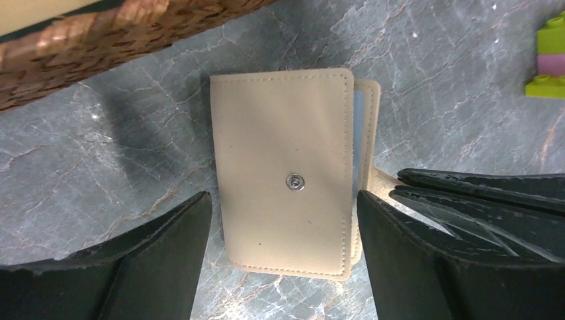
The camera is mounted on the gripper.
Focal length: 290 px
| lateral correction for the woven basket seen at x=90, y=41 | Left |
| Euclidean distance to the card holder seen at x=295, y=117 from fingertips | 4 centimetres |
